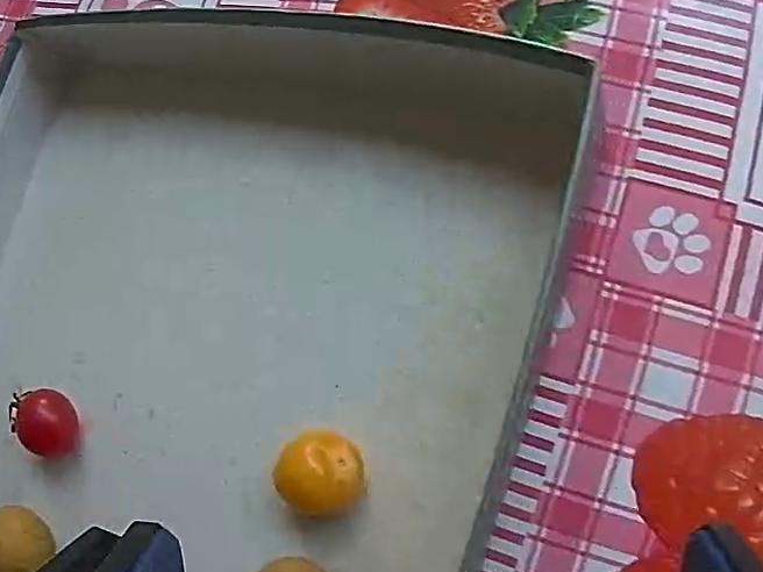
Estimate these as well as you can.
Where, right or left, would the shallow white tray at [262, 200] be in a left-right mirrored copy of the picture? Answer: Right.
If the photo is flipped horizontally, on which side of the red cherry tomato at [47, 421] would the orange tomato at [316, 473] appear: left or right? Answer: Left.
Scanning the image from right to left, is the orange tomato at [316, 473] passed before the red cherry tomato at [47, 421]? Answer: Yes.
